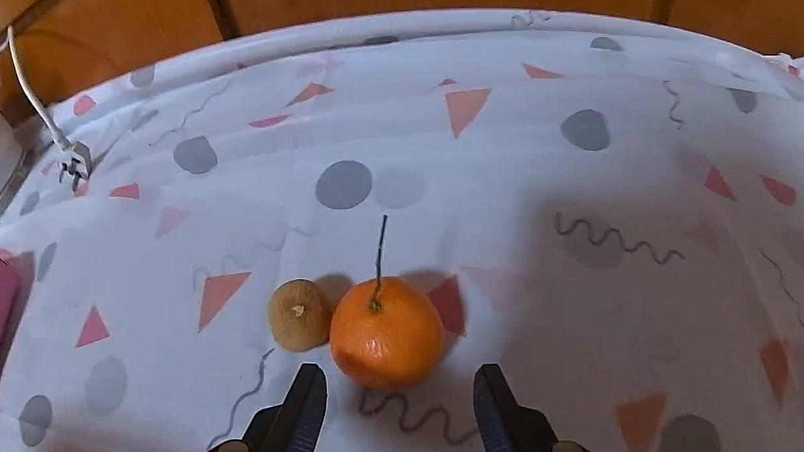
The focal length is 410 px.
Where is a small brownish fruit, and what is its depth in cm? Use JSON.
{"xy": [296, 315], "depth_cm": 14.8}
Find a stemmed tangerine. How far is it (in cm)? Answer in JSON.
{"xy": [386, 333], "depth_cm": 13.0}
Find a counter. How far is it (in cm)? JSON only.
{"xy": [638, 307], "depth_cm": 15.4}
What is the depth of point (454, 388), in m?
0.146
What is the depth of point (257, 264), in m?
0.188
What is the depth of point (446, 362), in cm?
15.3
